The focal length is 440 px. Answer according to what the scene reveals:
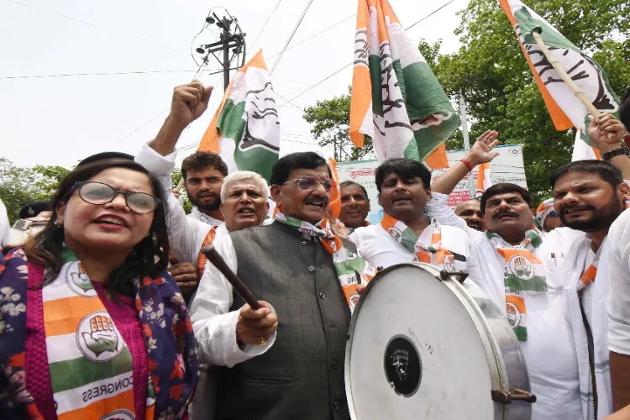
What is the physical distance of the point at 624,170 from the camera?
2.75 m

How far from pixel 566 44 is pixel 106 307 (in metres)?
4.03

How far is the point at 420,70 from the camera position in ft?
13.3

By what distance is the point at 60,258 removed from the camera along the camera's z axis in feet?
4.75

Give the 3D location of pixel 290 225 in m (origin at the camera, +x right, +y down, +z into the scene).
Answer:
(-0.12, 0.08, 2.15)

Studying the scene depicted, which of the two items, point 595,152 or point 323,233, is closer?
point 323,233

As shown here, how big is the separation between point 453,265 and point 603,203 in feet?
2.90

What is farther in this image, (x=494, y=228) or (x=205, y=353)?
(x=494, y=228)

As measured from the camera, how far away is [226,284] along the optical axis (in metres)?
1.88

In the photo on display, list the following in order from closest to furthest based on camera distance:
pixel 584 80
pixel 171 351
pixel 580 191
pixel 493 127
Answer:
pixel 171 351 → pixel 580 191 → pixel 584 80 → pixel 493 127

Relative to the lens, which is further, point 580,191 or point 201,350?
point 580,191

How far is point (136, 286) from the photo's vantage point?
5.21 feet

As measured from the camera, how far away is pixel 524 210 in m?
3.20

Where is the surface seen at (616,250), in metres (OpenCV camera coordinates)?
(1.26, 0.17, 1.82)

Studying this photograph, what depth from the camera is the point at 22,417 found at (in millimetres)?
1235

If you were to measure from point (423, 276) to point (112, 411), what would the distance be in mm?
1091

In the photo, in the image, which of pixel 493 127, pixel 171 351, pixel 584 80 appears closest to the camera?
pixel 171 351

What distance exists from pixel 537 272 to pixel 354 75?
2.21 m

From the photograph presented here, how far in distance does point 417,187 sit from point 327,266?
1.11 m

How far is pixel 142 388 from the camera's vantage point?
4.65ft

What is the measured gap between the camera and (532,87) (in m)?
13.7

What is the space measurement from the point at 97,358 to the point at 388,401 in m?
1.00

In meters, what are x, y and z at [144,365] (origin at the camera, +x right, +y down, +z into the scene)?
(-0.56, 0.51, 1.43)
